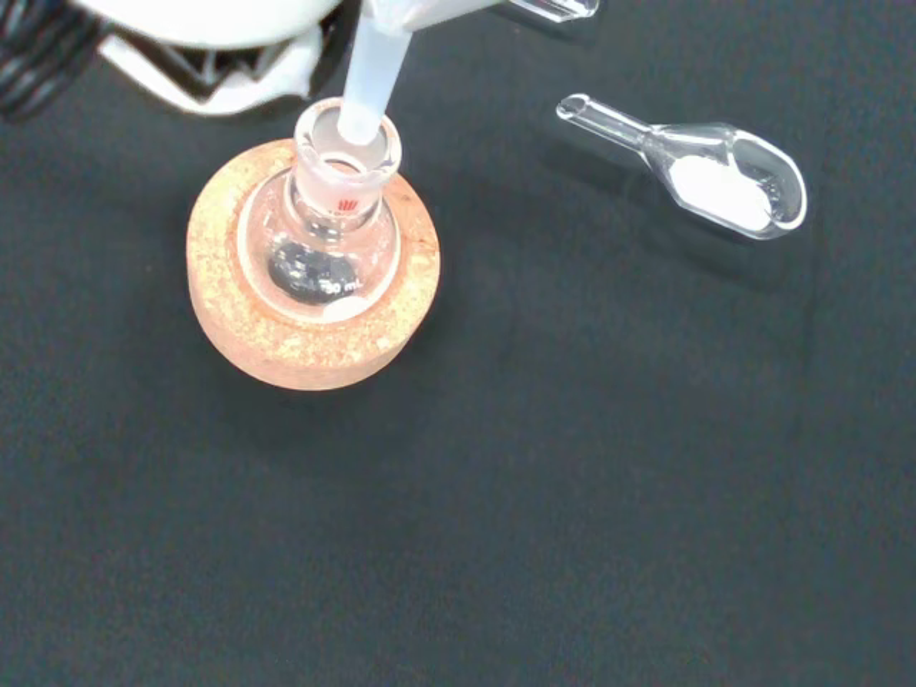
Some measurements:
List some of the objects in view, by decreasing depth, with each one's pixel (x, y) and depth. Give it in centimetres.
glass weighing funnel: [729, 176]; 35.0 cm
clear glass tube: [611, 125]; 34.1 cm
clear glass flask: [318, 239]; 24.5 cm

